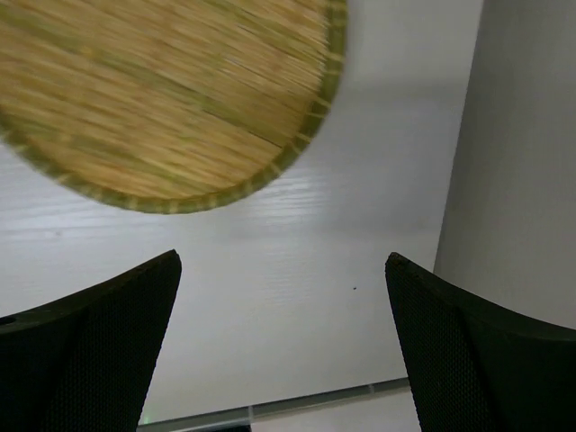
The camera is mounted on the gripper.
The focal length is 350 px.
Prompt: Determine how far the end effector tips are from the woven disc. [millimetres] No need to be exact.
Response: Around 106 mm.

